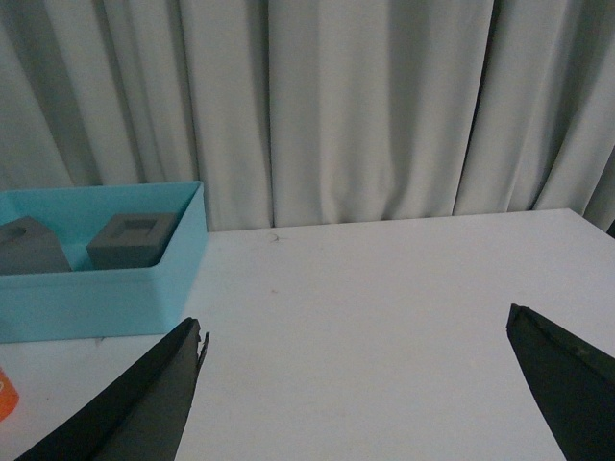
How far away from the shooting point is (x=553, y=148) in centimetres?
65.7

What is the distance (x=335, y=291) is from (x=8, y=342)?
41.0cm

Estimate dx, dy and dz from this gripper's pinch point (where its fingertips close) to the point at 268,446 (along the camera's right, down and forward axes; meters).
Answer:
(-0.043, 0.168, 0.243)

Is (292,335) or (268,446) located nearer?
(268,446)

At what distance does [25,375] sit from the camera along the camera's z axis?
418 mm

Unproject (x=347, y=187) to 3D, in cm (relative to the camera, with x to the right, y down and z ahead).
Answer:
(6.7, -8.1, 65.5)

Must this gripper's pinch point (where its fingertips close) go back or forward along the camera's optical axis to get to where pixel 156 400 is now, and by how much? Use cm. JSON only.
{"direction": "back", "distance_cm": 2.4}

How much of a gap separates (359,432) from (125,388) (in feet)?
1.077

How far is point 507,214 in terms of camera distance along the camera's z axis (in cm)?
69.8

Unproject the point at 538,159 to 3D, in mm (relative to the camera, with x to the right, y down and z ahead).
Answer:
(403, -132, 664)

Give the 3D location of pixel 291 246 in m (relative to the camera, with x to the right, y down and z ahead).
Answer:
(-0.027, 0.018, 0.625)

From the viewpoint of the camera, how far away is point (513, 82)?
55.7 centimetres

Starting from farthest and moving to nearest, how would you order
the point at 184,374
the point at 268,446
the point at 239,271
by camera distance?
the point at 239,271, the point at 268,446, the point at 184,374

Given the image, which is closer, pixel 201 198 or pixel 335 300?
pixel 335 300

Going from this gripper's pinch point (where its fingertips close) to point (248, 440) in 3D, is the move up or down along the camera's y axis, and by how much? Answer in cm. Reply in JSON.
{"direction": "down", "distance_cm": 16.6}

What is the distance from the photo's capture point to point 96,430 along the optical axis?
0.063 metres

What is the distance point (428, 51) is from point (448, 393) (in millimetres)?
441

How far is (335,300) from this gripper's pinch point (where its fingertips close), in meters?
0.417

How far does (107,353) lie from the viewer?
0.440 metres

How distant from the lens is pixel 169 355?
0.269ft

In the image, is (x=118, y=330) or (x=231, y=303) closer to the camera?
(x=118, y=330)

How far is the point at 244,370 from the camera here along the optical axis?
16.37 inches

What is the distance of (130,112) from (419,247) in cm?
48.5

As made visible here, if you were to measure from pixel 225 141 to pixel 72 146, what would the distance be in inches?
9.58

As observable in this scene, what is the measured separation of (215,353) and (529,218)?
58.8 cm

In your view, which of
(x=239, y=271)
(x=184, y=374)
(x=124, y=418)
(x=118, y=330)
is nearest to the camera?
(x=124, y=418)

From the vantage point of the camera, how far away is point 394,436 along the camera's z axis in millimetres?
347
